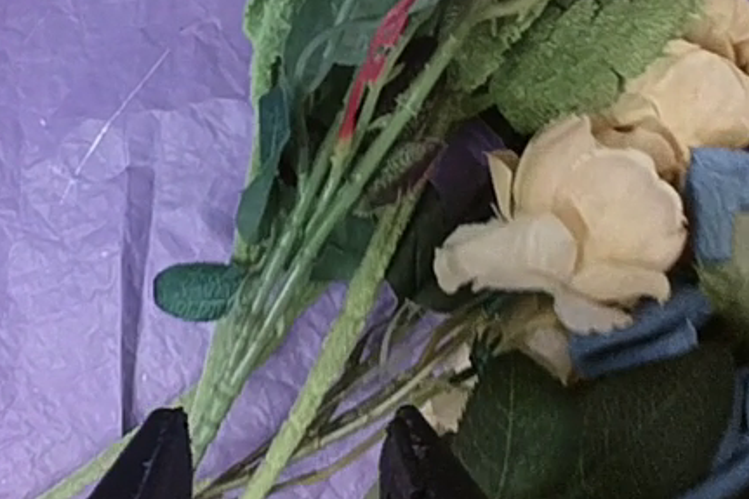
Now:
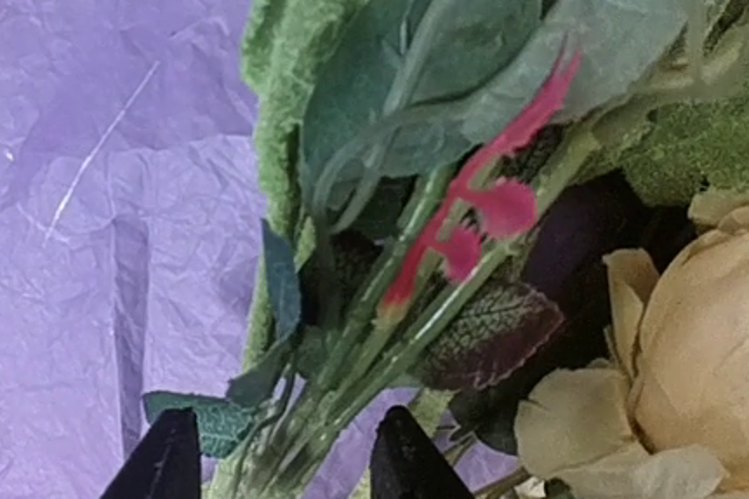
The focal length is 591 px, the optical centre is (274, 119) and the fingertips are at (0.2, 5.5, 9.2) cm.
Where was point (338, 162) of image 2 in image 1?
[308, 51]
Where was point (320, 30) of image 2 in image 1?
out of view
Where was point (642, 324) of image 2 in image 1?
[513, 185]
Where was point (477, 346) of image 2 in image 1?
[397, 178]
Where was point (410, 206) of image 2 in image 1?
[351, 83]
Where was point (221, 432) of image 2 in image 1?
[218, 297]
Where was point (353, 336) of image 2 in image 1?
[318, 180]
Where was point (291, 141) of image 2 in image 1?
[274, 67]
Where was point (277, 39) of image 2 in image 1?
[271, 2]
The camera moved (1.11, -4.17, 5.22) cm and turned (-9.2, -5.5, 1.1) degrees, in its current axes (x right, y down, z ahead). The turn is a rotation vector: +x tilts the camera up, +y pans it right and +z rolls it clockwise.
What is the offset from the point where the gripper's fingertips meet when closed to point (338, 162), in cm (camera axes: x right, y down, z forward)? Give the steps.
Match in image 1: (308, 51)
Lens distortion: small
Corrected for the turn = (308, 51) rotated by (9.2, 5.5, -1.1) degrees = (365, -50)
Parallax in y = -50 − 162 = -212 px
Pixels from centre = -50 − 119 = -169 px
Depth = (focal length × move down − pixels from centre × move ahead) ÷ parallax = (591 × (-4.17) − (-169) × 5.22) ÷ (-212) = (-2464.47 − (-882.18)) ÷ (-212) = -1582.29 ÷ (-212) = 7.5 cm
Right of the camera = (x − centre x) × depth ÷ focal length = (338 − 274) × 7.5 ÷ 591 = 0.8 cm
Down from the camera = (y − centre y) × depth ÷ focal length = (162 − 119) × 7.5 ÷ 591 = 0.5 cm
Offset = (right, down, depth) − fingertips = (0.8, 0.5, 7.5) − (0.2, 5.5, 9.2) = (0.6, -5.0, -1.7) cm
Would closing now pinch that exact spot? no
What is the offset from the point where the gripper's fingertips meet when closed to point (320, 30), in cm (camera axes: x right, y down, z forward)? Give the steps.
Match in image 1: out of view, so can't triangulate
Depth by eye ≈ 8.6 cm
Right of the camera = (x − centre x) × depth ÷ focal length = (320 − 274) × 8.6 ÷ 591 = 0.7 cm
Down from the camera = (y − centre y) × depth ÷ focal length = (30 − 119) × 8.6 ÷ 591 = -1.3 cm
Offset = (right, down, depth) − fingertips = (0.7, -1.3, 8.6) − (0.2, 5.5, 9.2) = (0.5, -6.8, -0.6) cm
Would closing now pinch that exact spot? no
